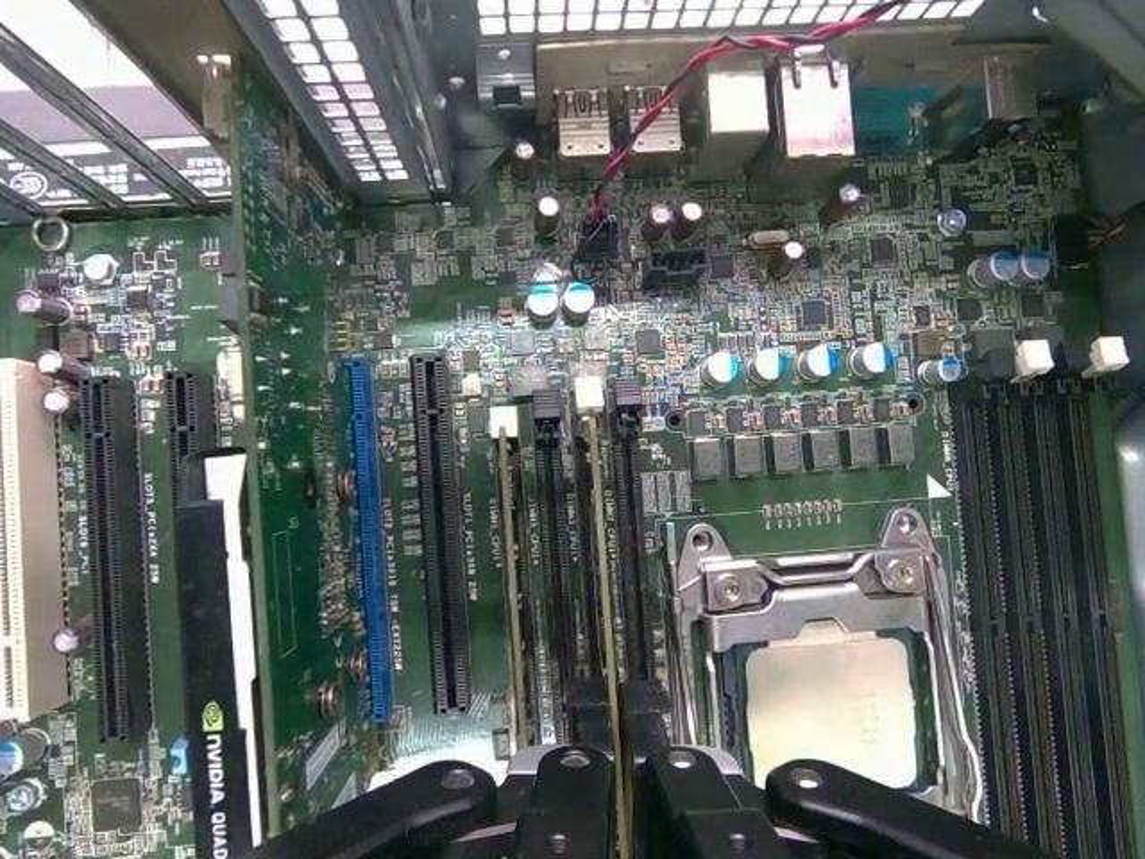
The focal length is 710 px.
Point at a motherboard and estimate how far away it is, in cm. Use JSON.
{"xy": [698, 469], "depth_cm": 18.6}
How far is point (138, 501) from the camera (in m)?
0.180
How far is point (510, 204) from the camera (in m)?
0.189
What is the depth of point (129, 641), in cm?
17.5
